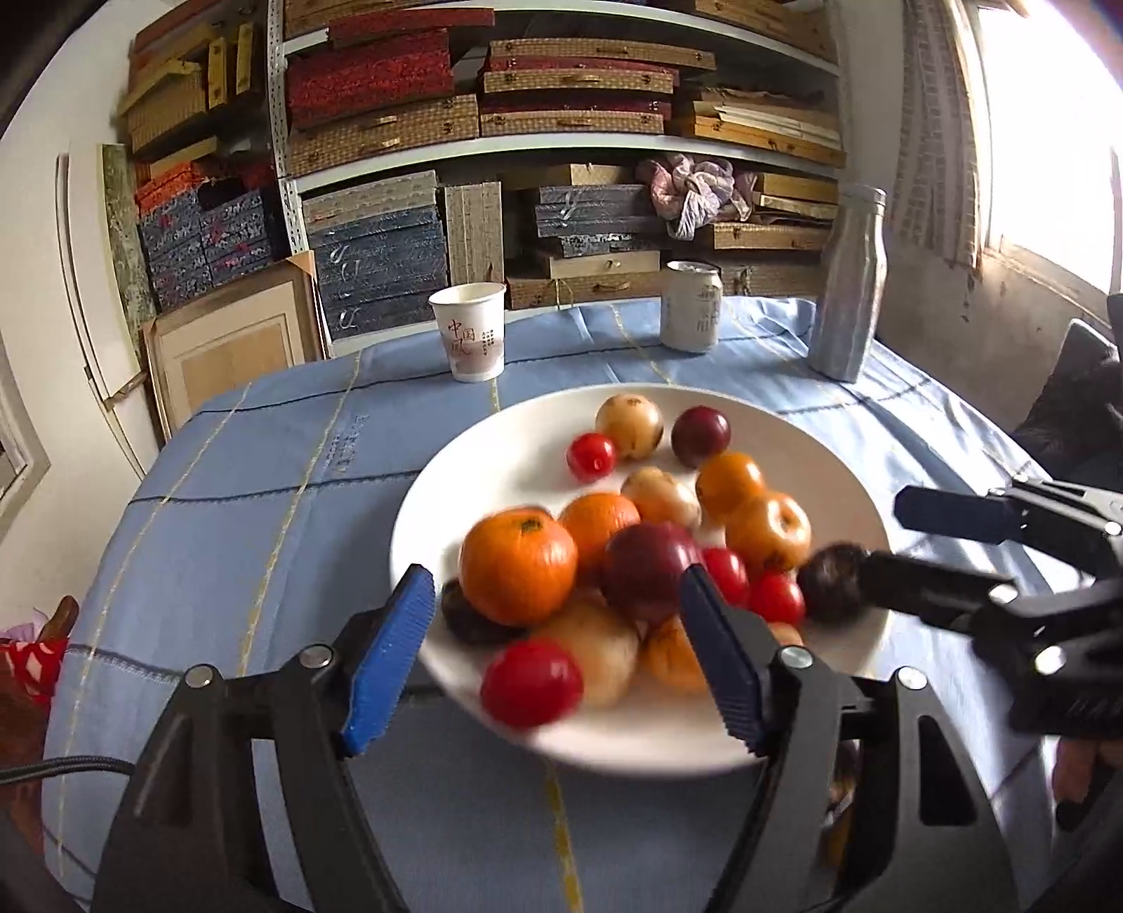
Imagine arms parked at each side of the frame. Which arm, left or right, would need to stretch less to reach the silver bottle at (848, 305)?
right
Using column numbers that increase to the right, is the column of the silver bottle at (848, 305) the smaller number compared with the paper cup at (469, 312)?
no
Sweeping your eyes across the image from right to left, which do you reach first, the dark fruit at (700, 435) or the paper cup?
the dark fruit
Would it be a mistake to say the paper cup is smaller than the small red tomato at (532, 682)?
yes
